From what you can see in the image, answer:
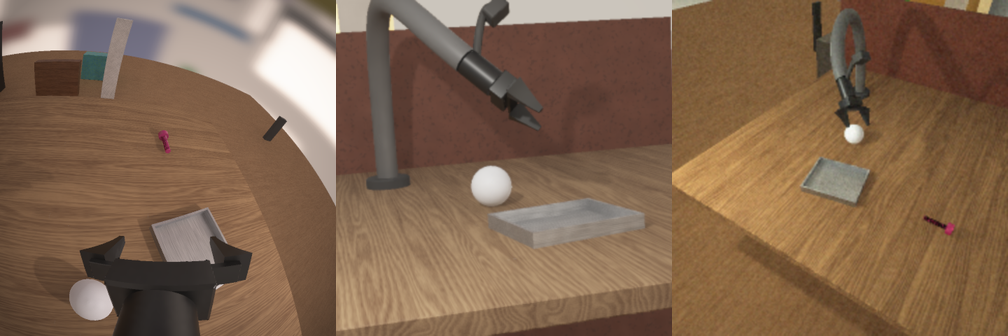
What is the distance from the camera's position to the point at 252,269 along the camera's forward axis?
302mm

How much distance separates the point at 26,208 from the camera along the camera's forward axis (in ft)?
0.755

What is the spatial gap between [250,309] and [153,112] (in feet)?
2.228

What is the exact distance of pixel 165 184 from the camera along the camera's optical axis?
0.390 metres

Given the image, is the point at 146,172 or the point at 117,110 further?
the point at 117,110

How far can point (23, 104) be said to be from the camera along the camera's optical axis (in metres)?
0.393

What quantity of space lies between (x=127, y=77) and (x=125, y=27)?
1259mm

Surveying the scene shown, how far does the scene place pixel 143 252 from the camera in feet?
0.888

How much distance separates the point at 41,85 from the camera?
4.294ft

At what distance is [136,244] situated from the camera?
27.7cm

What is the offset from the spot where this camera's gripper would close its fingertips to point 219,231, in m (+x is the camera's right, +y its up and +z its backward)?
(0.114, -0.063, -0.169)

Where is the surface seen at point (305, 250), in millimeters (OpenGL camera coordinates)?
(1565, -959, -1210)

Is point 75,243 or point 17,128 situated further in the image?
point 17,128

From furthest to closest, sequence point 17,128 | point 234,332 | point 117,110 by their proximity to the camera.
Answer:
point 117,110, point 17,128, point 234,332

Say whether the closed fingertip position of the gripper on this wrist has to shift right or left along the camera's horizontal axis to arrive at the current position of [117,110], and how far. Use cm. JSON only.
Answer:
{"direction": "left", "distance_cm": 17.7}

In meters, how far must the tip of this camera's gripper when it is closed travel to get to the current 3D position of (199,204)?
0.241

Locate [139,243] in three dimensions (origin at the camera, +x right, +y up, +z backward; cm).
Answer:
(-5.5, -14.1, -28.0)

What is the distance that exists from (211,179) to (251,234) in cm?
19.6

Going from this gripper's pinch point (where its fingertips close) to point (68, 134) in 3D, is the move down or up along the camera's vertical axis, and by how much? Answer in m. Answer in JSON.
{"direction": "up", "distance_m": 0.167}

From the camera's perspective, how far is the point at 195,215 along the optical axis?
0.353 meters

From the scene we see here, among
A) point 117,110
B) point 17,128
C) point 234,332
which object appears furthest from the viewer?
point 117,110

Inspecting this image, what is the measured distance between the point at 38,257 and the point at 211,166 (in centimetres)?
49.8

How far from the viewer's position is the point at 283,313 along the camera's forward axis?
221 mm

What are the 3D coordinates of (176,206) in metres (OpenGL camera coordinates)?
(0.018, -0.088, -0.359)

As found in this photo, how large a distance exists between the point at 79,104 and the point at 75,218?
1.334 feet

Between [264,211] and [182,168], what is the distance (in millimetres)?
1398

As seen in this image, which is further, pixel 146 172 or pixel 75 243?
pixel 146 172
